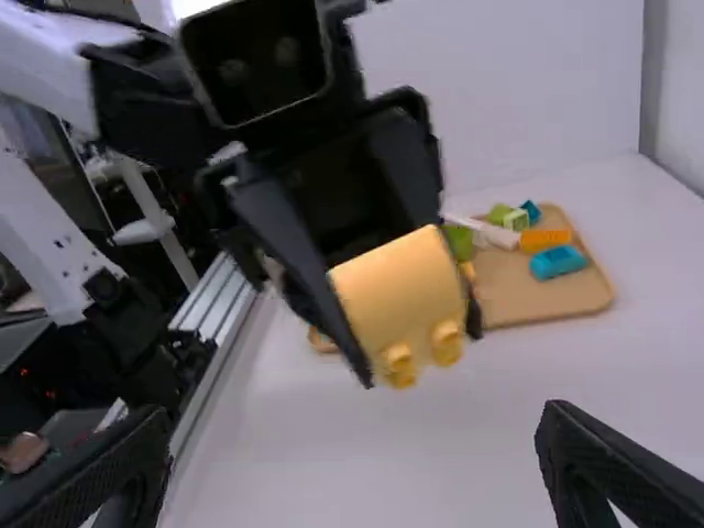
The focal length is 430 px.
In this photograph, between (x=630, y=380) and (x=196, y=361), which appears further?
(x=196, y=361)

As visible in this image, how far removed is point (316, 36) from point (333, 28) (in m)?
0.015

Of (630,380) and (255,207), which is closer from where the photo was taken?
(255,207)

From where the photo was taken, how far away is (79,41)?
240 millimetres

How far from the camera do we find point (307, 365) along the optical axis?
0.553 meters

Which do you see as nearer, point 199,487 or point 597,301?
point 199,487

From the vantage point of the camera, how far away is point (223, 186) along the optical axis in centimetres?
17.6

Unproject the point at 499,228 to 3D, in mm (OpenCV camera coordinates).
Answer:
(222, -62, 654)

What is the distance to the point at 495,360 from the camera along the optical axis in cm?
47.1

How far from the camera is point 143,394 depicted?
0.461m

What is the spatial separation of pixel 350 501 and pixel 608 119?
29.09 inches

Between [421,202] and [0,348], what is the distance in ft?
4.894

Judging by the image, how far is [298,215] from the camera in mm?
152

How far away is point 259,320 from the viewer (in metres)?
0.671

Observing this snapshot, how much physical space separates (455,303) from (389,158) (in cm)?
6.5

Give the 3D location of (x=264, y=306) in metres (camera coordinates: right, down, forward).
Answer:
(-0.144, 0.060, 0.701)

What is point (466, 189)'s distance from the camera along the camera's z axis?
2.741ft

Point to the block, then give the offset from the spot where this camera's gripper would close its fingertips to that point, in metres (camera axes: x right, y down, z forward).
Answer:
(402, 298), offset (0.012, -0.027, 0.022)
